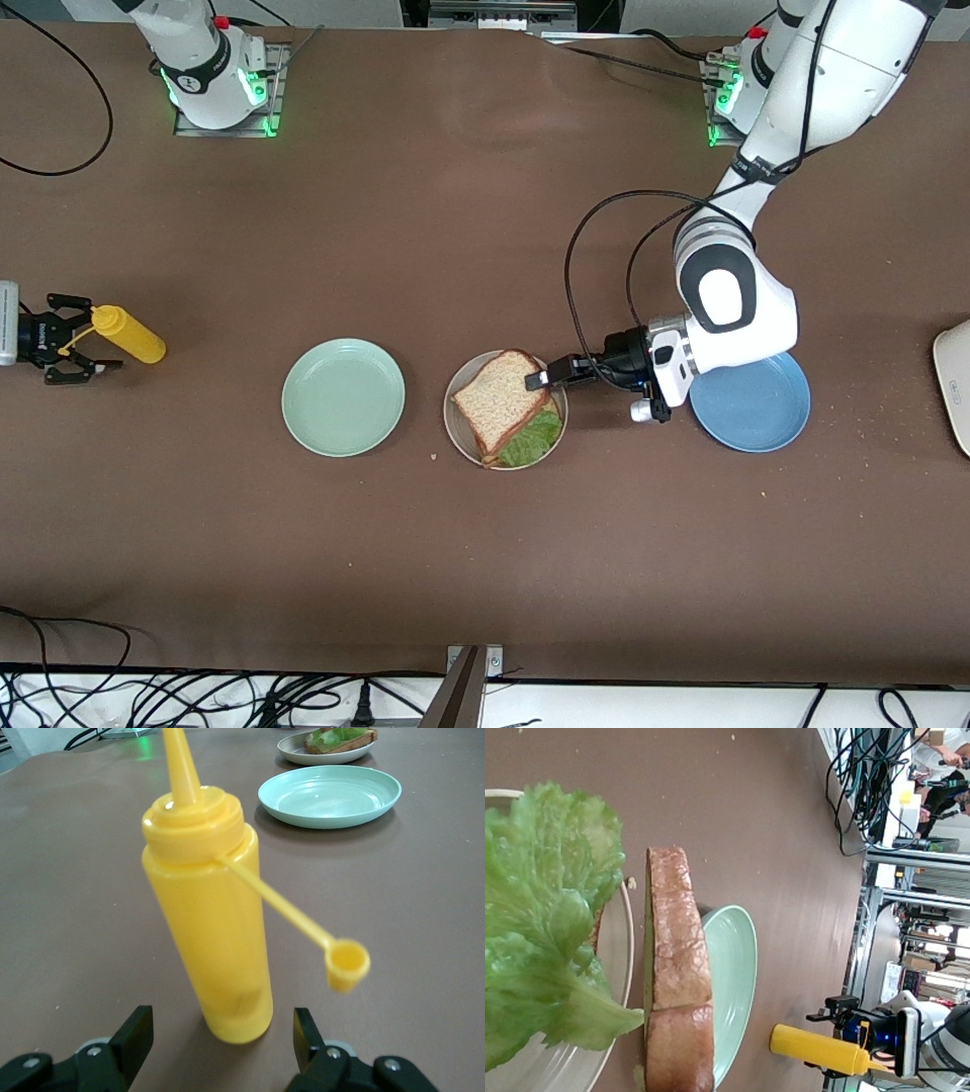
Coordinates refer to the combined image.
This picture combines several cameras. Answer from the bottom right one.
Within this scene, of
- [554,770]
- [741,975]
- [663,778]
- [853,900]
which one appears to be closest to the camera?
[554,770]

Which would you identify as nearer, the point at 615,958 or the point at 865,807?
the point at 615,958

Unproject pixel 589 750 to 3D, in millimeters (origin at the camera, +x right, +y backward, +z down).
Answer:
(-85, -290, -98)

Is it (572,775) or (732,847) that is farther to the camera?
(732,847)

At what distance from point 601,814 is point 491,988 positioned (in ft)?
0.28

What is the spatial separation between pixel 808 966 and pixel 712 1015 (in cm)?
84.1

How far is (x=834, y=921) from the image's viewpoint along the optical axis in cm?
112.7

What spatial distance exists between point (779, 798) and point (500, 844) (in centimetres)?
50.7

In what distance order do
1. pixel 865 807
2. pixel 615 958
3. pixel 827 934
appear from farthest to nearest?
pixel 865 807
pixel 827 934
pixel 615 958

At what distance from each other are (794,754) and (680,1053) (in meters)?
0.60

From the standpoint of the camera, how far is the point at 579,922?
197mm

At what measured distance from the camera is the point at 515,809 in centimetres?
16.5

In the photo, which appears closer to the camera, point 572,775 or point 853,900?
point 572,775

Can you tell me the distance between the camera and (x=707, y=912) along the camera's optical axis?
48.2 centimetres

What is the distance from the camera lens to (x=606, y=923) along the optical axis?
308mm

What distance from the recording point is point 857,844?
123.8 cm

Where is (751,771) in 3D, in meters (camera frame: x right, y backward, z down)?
(0.026, -0.529, -0.153)

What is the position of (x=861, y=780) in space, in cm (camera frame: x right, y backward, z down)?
(30.0, -108.0, -29.0)

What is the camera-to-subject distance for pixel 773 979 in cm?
73.9

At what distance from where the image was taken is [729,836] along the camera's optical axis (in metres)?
0.50

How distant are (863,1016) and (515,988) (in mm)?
747

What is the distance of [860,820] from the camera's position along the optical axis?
1202 mm

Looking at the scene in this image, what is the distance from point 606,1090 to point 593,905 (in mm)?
215
